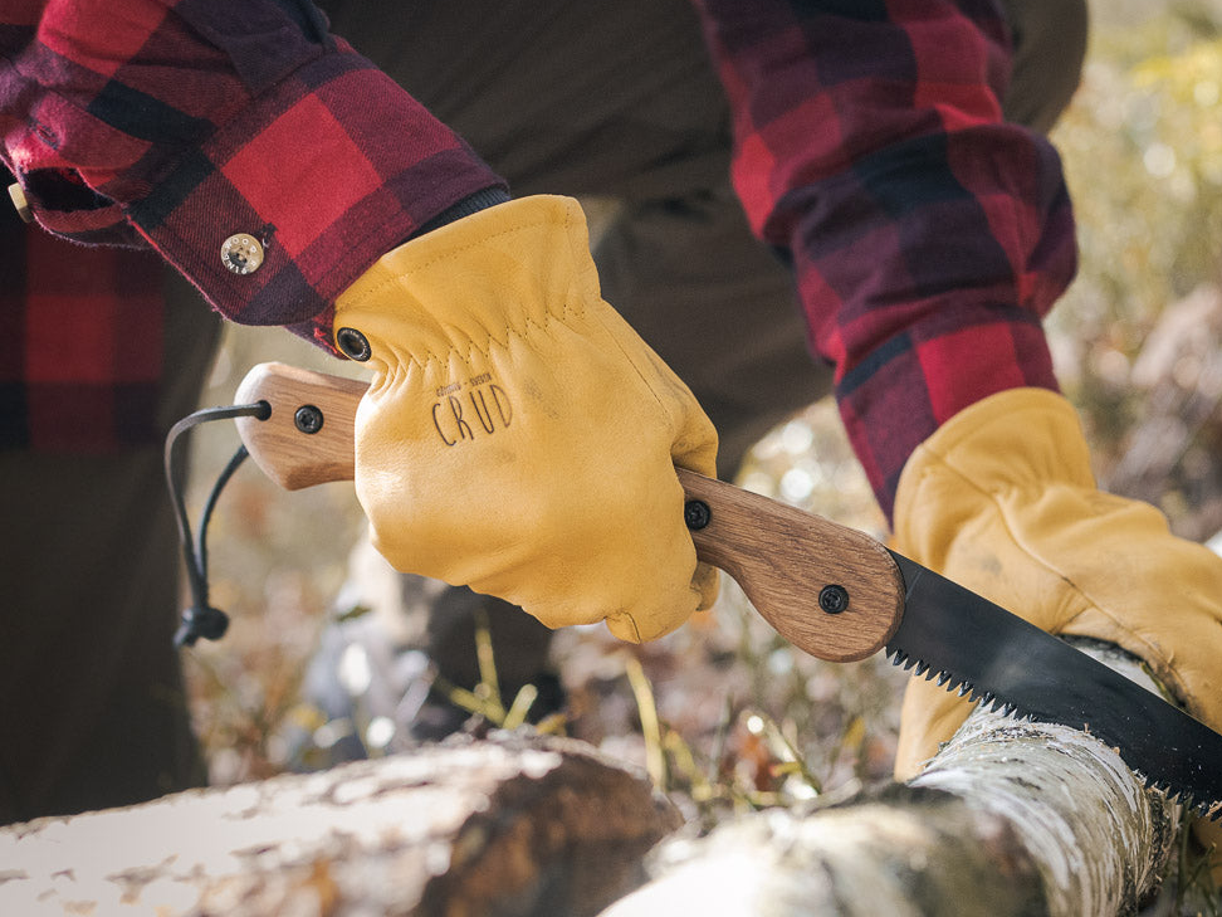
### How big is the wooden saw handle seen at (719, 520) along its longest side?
0.24 meters

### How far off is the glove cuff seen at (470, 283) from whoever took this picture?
0.57 meters

